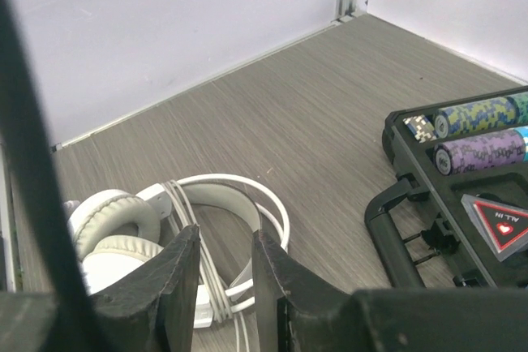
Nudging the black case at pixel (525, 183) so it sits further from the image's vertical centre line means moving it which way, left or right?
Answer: right
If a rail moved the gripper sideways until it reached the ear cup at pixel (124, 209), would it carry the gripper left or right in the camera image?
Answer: left
